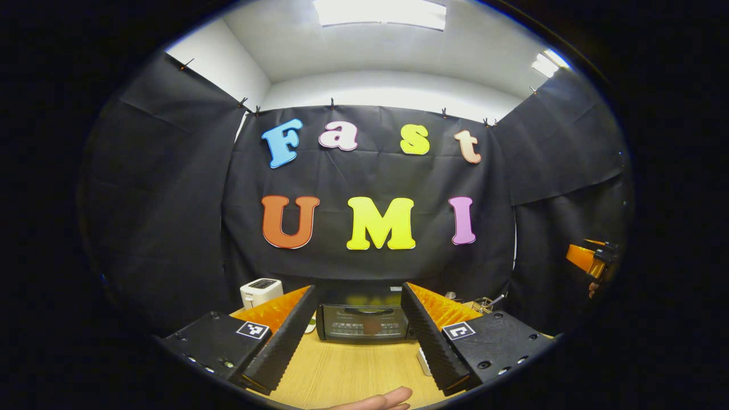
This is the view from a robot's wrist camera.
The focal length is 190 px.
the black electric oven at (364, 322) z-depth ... 44.3 centimetres
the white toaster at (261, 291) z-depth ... 52.5 centimetres
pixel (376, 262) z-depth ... 81.8 centimetres
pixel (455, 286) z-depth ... 80.0 centimetres
